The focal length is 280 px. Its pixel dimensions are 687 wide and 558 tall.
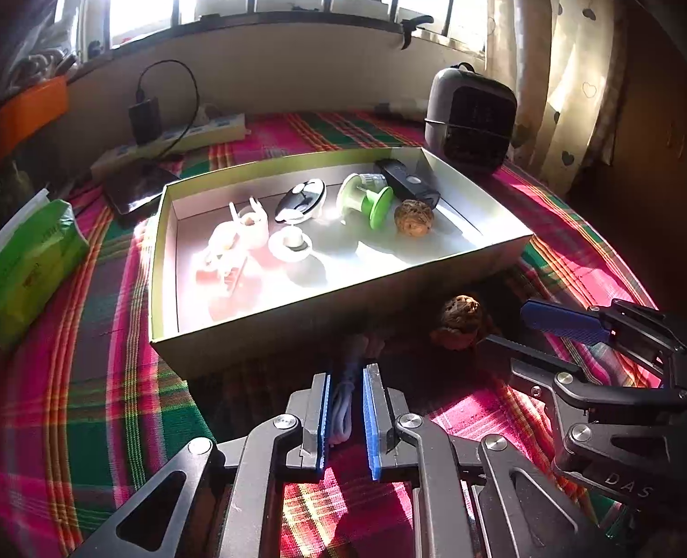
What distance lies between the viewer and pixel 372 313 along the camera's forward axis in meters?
0.139

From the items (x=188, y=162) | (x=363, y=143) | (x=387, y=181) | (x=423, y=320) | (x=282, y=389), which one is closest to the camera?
(x=282, y=389)

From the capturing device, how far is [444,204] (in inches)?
9.55

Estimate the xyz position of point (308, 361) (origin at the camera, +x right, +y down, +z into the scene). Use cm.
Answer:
(-1.7, 4.0, 13.0)

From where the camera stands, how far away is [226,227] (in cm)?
16.0

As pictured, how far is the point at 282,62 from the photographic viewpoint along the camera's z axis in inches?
15.20

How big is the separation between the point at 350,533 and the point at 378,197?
18.8cm

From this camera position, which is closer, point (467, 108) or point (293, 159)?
point (293, 159)

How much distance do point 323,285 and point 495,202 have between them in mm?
147

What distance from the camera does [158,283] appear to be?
0.119 meters

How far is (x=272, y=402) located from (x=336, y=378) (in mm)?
32

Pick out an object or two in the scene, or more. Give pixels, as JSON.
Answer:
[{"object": "pale looped cable", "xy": [341, 418]}]

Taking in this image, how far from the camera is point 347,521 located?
0.262 feet

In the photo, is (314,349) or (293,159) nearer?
(314,349)

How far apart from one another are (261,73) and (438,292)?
49.3cm

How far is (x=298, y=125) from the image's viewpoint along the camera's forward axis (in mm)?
395

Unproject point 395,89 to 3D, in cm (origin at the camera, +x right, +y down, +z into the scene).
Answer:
(11.0, -41.0, 48.8)

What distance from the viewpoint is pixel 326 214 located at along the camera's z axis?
8.30 inches
